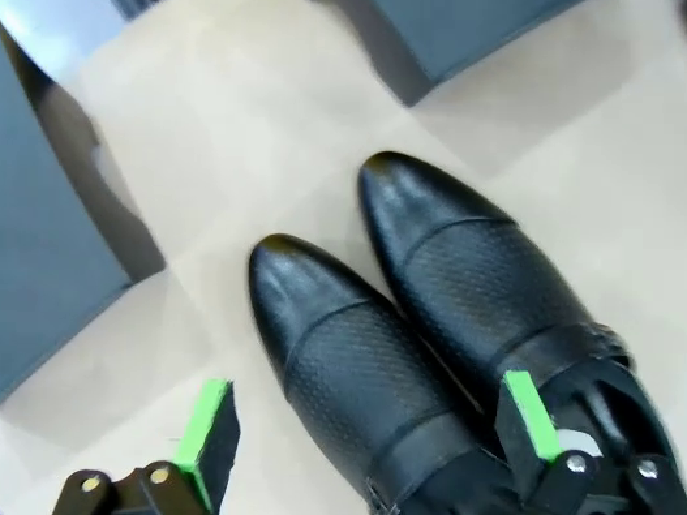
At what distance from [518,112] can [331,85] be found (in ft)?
0.42

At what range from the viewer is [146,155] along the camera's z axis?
316mm

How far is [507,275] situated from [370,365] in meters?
0.08

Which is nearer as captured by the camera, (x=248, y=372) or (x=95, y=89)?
(x=248, y=372)

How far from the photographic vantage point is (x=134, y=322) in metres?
0.30

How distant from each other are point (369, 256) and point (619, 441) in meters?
0.18

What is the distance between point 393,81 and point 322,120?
0.174 ft

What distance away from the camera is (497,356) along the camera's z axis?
205 mm

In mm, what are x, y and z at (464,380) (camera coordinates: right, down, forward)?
(59, 60, 221)

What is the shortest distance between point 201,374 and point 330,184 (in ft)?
0.49

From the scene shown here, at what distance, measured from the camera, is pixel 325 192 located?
29.9 centimetres

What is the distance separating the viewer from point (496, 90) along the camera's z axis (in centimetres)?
29.5

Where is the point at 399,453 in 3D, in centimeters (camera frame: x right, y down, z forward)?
(2.4, 8.7, 19.8)

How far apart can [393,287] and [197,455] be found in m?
0.17

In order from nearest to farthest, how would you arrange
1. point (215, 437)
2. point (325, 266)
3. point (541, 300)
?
point (215, 437) < point (541, 300) < point (325, 266)

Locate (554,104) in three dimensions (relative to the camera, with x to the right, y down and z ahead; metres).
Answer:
(0.143, -0.105, 0.290)

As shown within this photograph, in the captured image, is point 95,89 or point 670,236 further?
point 95,89

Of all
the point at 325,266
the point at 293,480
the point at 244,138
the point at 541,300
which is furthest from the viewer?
the point at 244,138

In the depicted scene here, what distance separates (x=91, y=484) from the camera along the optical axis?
0.09 m

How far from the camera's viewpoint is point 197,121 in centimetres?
31.5

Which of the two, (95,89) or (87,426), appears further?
(95,89)

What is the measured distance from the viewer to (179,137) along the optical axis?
1.034 ft

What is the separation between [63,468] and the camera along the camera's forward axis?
0.29 meters
